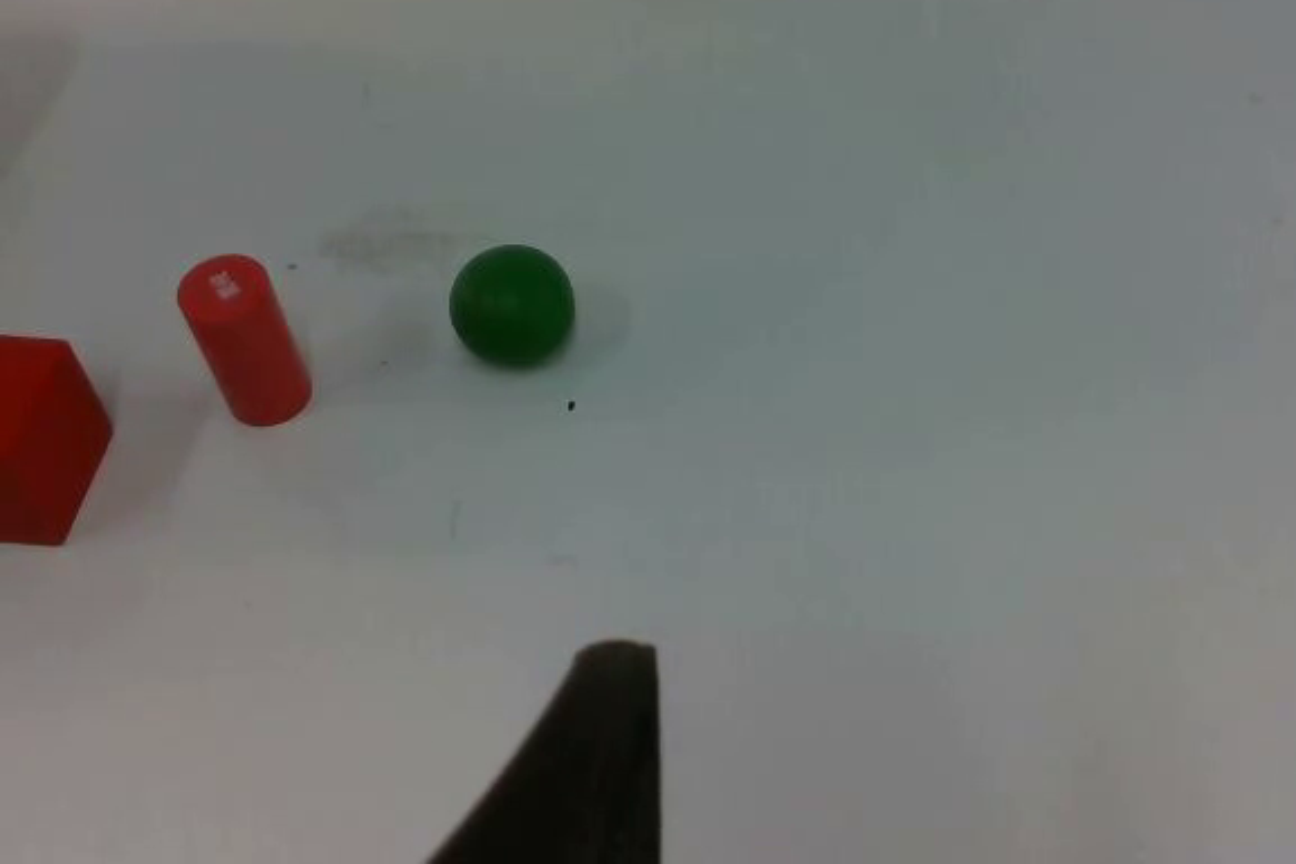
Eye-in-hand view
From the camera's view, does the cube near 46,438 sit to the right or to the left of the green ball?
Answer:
Left
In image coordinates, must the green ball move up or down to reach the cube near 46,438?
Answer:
Down
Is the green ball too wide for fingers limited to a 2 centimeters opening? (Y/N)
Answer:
Y
